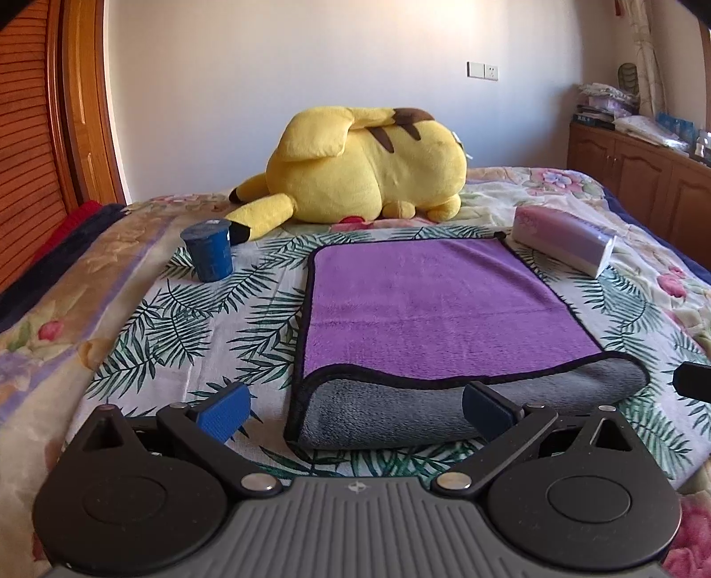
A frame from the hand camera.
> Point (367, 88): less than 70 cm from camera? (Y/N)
N.
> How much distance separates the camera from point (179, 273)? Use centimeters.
40.0 cm.
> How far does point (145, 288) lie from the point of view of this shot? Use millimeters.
393 mm.
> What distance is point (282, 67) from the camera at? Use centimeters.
118.9 cm.
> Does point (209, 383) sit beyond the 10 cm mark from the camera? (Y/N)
Y.
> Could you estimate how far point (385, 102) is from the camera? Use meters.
1.337 m.
